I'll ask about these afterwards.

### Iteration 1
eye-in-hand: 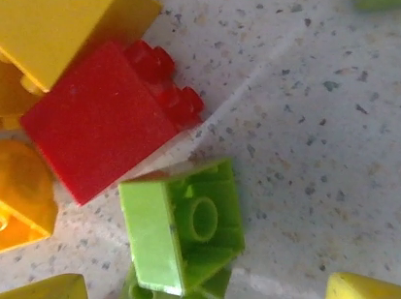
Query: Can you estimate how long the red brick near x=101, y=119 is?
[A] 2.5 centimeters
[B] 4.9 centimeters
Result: B
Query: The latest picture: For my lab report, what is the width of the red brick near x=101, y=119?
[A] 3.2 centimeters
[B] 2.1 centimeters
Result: A

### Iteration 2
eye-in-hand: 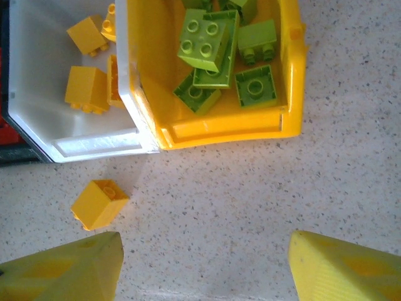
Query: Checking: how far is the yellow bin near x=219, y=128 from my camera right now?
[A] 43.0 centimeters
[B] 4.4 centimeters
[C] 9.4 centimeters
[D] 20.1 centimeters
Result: D
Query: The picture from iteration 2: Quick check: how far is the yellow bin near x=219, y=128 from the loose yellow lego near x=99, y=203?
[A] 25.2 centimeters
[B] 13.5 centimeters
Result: B
